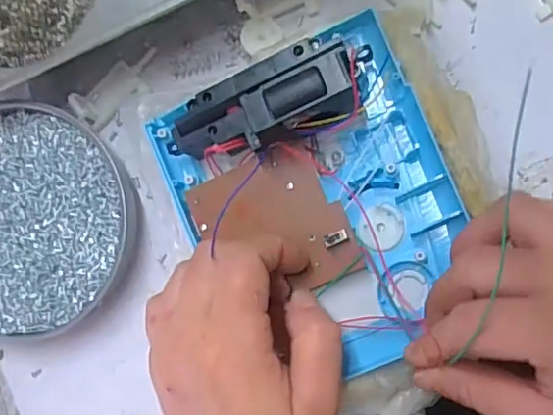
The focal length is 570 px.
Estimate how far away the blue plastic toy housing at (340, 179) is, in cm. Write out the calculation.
Endpoints: (247, 66), (394, 363)
Physical size ≈ 16.0 cm
Size in the image = √((394 - 247)² + (363 - 66)²) = 331 px
Distance from the camera = focal length · physical size / size in the image = 570 · 16.0 / 331 = 27.6 cm
